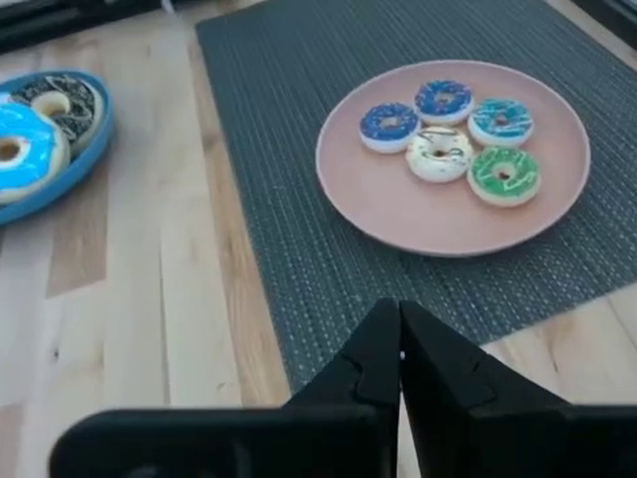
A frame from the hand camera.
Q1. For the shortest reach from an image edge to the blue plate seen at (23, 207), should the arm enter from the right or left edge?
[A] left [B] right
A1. [A]

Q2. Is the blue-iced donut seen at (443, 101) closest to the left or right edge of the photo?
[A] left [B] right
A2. [B]

